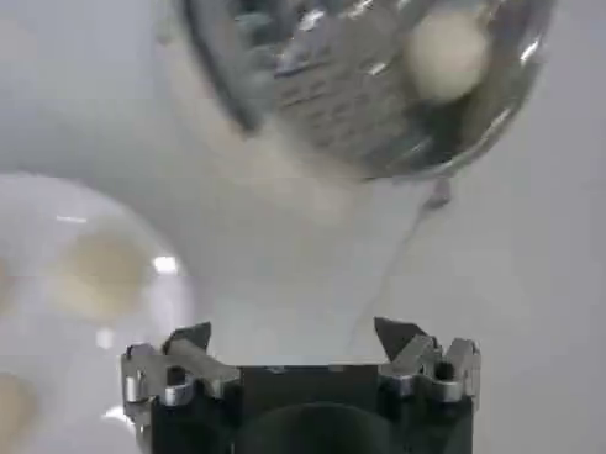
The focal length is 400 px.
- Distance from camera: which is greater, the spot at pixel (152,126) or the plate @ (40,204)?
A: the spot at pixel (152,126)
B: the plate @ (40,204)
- A: the spot at pixel (152,126)
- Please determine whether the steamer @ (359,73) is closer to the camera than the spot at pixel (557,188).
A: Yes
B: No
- A: Yes
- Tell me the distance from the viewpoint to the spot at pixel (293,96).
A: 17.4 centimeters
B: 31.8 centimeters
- B: 31.8 centimeters
